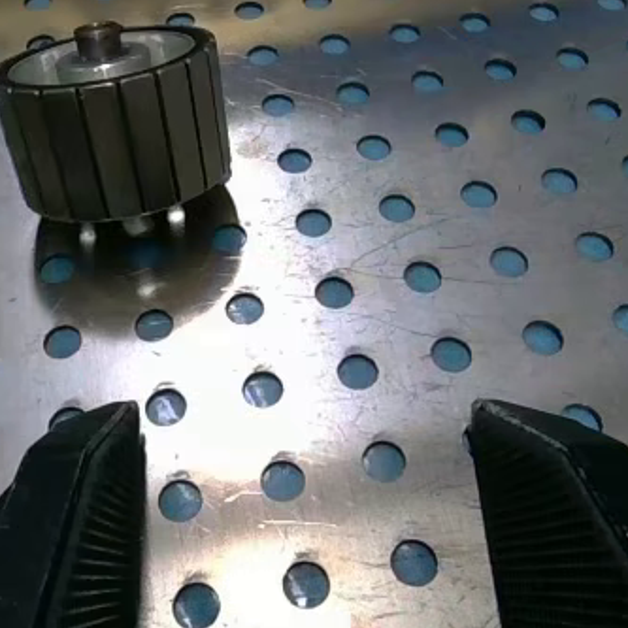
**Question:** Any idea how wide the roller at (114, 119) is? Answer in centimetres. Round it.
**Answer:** 4 cm

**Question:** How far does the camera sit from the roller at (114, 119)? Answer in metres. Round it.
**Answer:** 0.12 m

